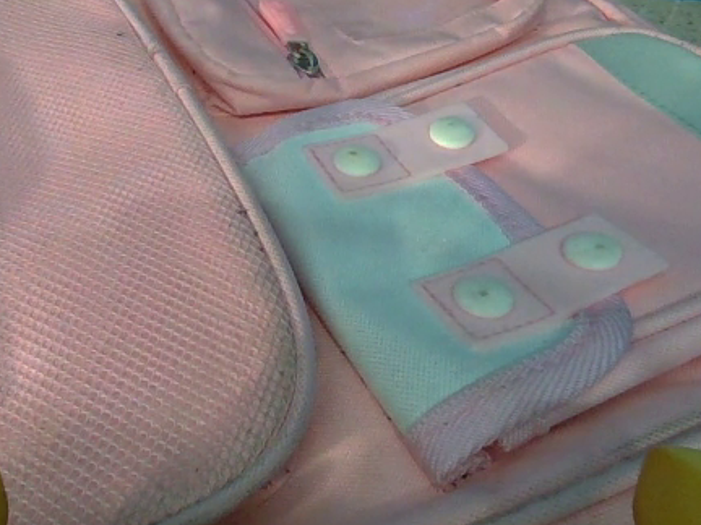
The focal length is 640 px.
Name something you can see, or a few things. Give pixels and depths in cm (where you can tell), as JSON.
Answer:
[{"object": "pale panel", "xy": [437, 258], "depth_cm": 15.9}, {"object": "pink mesh pocket", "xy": [47, 209]}]

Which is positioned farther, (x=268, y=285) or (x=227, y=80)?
(x=227, y=80)

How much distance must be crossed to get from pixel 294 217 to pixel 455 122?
66mm

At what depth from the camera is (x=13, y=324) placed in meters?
0.130

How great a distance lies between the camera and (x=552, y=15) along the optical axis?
0.256m

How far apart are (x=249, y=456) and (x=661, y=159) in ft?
0.488

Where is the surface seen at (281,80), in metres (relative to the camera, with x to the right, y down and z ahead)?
(-0.023, -0.061, 0.210)

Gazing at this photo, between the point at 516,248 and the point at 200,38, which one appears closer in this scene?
the point at 516,248

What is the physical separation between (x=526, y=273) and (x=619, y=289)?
0.021 meters

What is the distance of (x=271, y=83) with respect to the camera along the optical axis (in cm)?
20.7

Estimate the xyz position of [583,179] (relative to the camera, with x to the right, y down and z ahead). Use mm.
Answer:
(66, -24, 185)

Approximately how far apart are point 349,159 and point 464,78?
2.41 inches

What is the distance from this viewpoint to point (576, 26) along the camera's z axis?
249 mm

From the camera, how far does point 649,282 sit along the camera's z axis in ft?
0.512

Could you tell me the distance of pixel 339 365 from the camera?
0.143m

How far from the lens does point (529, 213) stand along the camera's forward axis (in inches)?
6.80

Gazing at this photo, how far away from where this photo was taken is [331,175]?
0.588 feet
